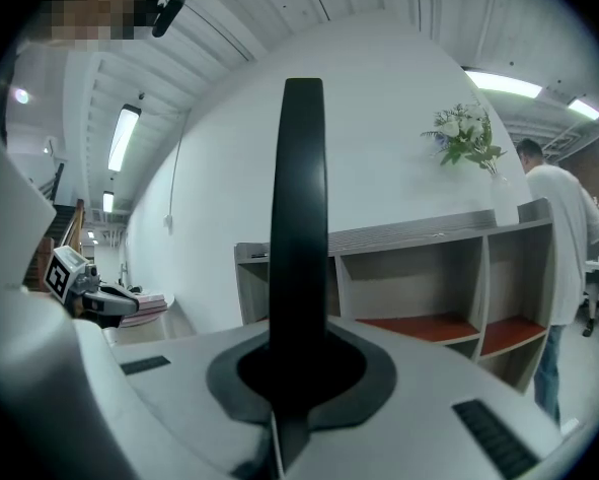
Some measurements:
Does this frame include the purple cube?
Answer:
Nope
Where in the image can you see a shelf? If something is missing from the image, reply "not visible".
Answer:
426,238
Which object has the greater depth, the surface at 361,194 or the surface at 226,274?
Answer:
surface at 226,274
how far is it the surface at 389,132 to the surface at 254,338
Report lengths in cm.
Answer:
57.4
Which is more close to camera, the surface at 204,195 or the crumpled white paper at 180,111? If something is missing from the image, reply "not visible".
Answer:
not visible
